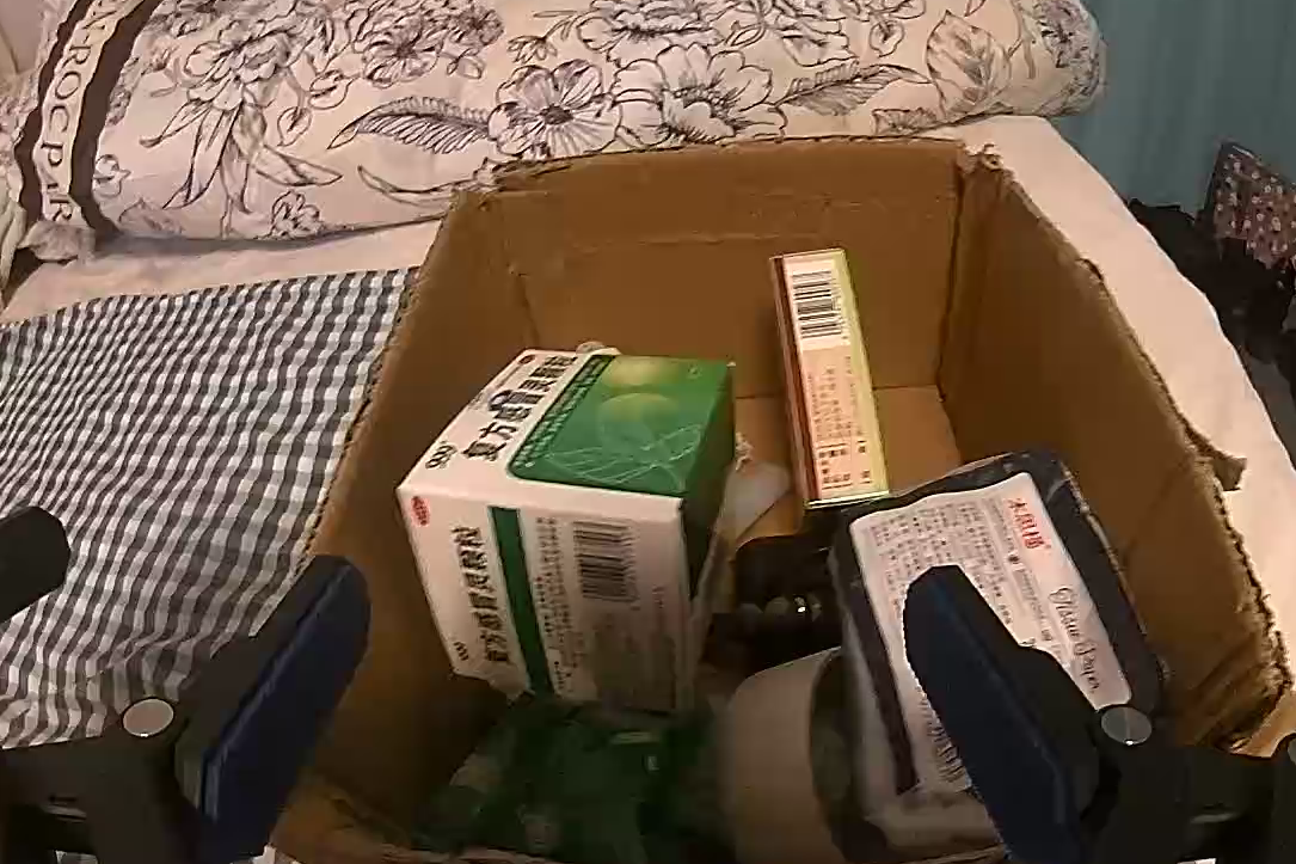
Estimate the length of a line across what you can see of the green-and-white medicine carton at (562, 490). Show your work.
Real span: about 11.3 cm
Edges: (536, 692), (582, 347)
Span in pixels = sqrt((582 - 536)^2 + (692 - 347)^2) = 348 px
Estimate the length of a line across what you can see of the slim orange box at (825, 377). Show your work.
Real span: about 3.3 cm
Edges: (786, 383), (870, 372)
Span in pixels = sqrt((870 - 786)^2 + (383 - 372)^2) = 85 px
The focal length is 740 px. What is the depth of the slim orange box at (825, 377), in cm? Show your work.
Distance from the camera = focal length * real span / span in pixels = 740 * 3.3 / 85 = 28.7 cm
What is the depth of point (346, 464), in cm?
19.3
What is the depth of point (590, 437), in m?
0.204
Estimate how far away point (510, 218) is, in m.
0.304
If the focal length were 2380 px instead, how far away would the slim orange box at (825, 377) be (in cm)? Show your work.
Distance from the camera = focal length * real span / span in pixels = 2380 * 3.3 / 85 = 92.4 cm
